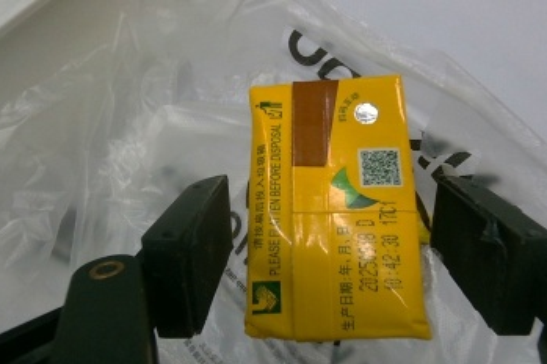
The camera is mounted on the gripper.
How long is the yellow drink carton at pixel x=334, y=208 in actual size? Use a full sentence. Taking its longest dimension, the yellow drink carton at pixel x=334, y=208 measures about 2.4 inches.
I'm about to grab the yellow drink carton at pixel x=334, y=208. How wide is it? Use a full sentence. To fit around the yellow drink carton at pixel x=334, y=208, the fingers should spread 1.6 inches.
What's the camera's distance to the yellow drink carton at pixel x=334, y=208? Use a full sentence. From the lens, the yellow drink carton at pixel x=334, y=208 is about 3.0 inches away.
